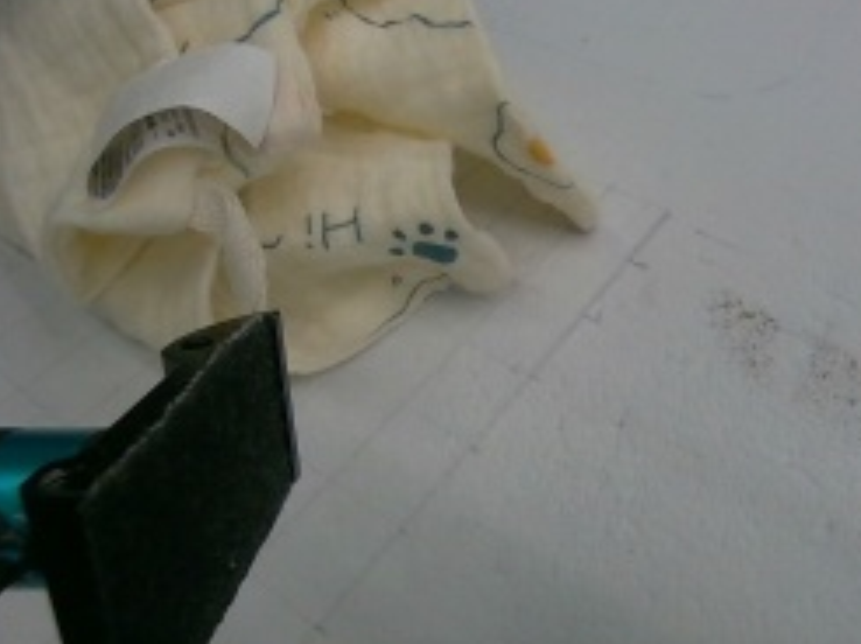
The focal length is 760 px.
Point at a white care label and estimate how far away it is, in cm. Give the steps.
Pixel: (194, 103)
Opposite edges: (96, 139), (275, 91)
Size in the image = sqrt((275 - 96)^2 + (139 - 91)^2) = 185 px
Physical size: about 3.9 cm
Depth = focal length * physical size / size in the image = 760 * 3.9 / 185 = 16.0 cm
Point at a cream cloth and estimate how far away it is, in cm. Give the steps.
Pixel: (309, 225)
Opposite edges: (18, 242), (477, 24)
Size in the image = sqrt((477 - 18)^2 + (242 - 24)^2) = 508 px
Physical size: about 12.3 cm
Depth = focal length * physical size / size in the image = 760 * 12.3 / 508 = 18.4 cm
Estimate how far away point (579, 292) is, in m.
0.200
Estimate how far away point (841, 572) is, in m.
0.150
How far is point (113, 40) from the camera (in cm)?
18.1
